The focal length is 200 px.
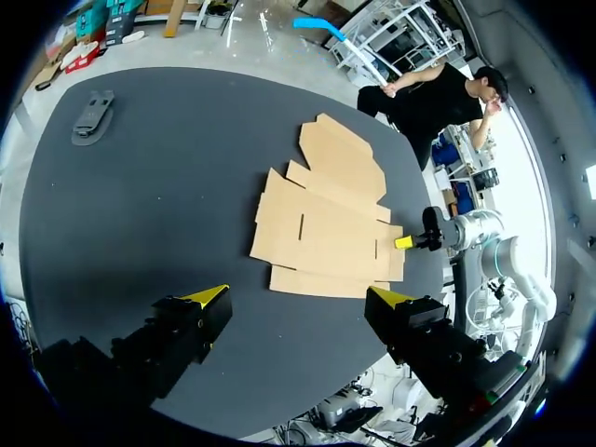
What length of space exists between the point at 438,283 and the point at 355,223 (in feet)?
1.735

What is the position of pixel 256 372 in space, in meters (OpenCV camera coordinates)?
(-0.063, 0.223, 0.216)

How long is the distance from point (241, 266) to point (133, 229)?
0.156m

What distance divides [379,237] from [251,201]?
11.60 inches

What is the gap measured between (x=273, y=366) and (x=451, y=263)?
1.429 meters

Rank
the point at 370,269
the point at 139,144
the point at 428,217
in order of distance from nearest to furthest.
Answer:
the point at 139,144 → the point at 370,269 → the point at 428,217

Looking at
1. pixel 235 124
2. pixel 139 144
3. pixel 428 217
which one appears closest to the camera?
pixel 139 144

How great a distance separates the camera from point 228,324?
0.220 meters

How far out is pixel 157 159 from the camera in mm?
215

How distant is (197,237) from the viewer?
9.01 inches

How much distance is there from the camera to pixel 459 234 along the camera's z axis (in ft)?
1.270

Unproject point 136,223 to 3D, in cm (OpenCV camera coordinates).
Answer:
(-20.6, 0.5, 18.5)

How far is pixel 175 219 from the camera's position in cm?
21.7

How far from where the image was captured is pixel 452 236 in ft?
1.256

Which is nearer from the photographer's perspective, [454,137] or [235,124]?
[235,124]

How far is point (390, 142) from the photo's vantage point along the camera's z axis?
600 millimetres

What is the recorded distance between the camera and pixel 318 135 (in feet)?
1.293

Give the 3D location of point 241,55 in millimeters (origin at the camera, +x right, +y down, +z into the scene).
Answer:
(-554, -1560, 1330)

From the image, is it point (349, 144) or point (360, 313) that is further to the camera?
point (349, 144)

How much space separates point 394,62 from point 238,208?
3384 millimetres

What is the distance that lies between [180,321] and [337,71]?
3.058 metres

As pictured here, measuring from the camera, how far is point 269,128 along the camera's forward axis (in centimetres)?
33.2
